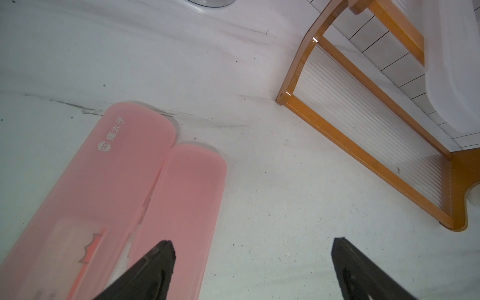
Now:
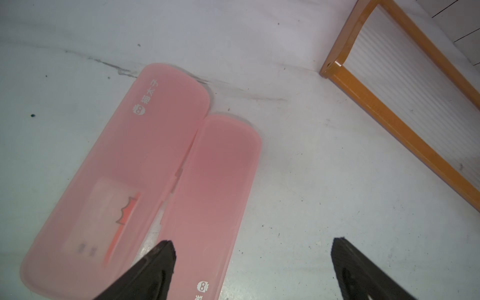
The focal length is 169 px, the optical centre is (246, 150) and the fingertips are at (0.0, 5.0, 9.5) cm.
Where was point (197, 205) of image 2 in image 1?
[166, 232]
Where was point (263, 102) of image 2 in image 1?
[227, 129]
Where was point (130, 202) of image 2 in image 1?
[94, 239]
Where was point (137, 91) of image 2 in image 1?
[102, 128]
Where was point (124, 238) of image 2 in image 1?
[88, 278]
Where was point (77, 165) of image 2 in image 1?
[35, 207]
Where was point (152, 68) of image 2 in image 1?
[118, 106]
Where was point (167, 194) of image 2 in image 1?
[135, 226]
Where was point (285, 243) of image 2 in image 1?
[256, 258]
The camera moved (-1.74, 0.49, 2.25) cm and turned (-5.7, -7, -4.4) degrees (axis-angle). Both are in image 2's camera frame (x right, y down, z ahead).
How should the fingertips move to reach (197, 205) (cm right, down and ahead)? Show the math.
In image 1: (166, 232)
Lens distortion: small
With the camera's turn undone = (166, 232) rotated by (5.7, 7, 4.4) degrees = (188, 204)
Disparity in x = 188 - 197 = -9 px, too small to triangulate
Depth ≈ 17.7 cm
Right of the camera ≈ -5.2 cm
Down from the camera ≈ 5.4 cm
From the fingertips = (right, down, depth) - fingertips = (-5.2, 5.4, 17.7) - (0.0, 5.0, 9.5) = (-5.2, 0.4, 8.2) cm
Between the fingers? no
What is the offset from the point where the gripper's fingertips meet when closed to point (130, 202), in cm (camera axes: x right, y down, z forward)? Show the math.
In image 1: (94, 239)
Lens distortion: small
With the camera's turn undone = (94, 239) rotated by (5.7, 7, 4.4) degrees = (128, 202)
Disparity in x = 128 - 130 = -2 px, too small to triangulate
Depth ≈ 16.0 cm
Right of the camera ≈ -11.1 cm
Down from the camera ≈ 4.6 cm
From the fingertips = (right, down, depth) - fingertips = (-11.1, 4.6, 16.0) - (0.0, 5.0, 9.5) = (-11.1, -0.4, 6.5) cm
Between the fingers? no
